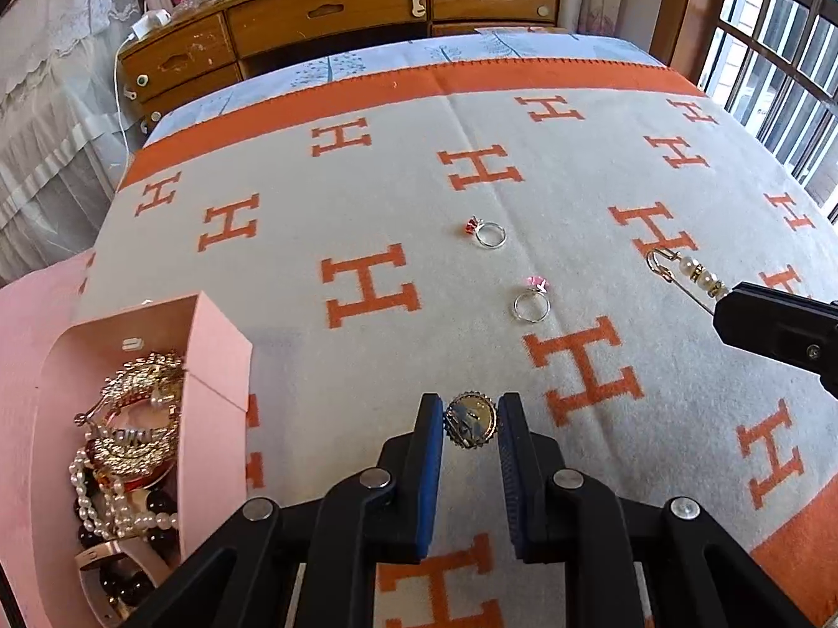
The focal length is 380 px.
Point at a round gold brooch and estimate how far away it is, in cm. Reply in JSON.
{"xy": [471, 422], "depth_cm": 12.6}
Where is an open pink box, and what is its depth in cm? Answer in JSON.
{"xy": [211, 361], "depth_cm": 13.0}
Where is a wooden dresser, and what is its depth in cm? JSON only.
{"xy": [342, 19], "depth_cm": 68.7}
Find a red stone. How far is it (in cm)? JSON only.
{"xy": [485, 232], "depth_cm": 20.9}
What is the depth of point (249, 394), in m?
0.158
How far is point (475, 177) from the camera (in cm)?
23.5
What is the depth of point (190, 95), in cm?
70.5
